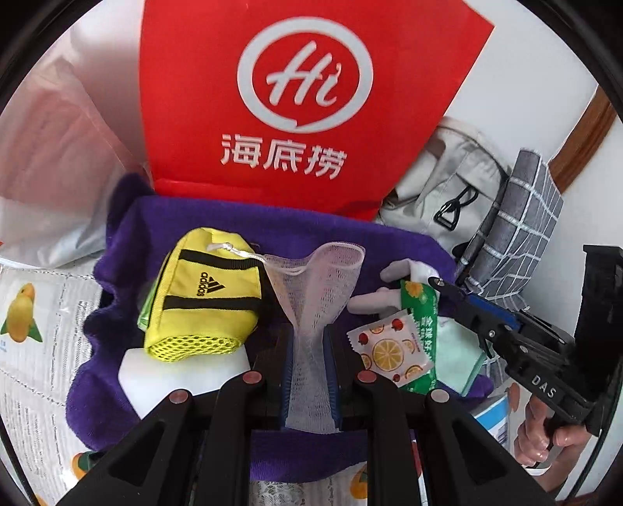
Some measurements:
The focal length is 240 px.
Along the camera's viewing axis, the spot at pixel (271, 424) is 6.3 cm out.
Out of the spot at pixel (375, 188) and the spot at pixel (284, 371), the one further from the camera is the spot at pixel (375, 188).
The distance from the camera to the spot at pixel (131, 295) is 14.2 cm.
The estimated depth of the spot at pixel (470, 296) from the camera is 17.4 cm.
